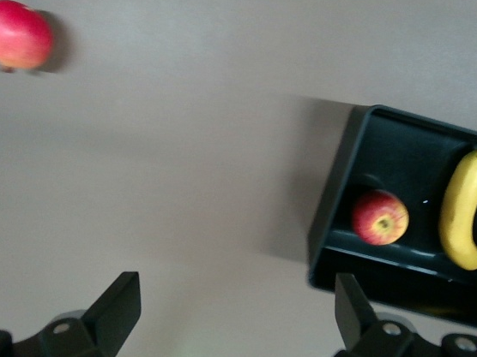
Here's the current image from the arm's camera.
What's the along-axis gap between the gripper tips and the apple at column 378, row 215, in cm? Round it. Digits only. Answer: 27
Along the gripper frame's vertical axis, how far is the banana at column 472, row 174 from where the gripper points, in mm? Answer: 26 up
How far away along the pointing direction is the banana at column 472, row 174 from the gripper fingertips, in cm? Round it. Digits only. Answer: 28
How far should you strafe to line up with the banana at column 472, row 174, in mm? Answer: 296 right
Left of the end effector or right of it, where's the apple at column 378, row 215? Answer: right
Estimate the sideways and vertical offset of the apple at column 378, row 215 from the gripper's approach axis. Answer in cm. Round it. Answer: 17 right / 3 down
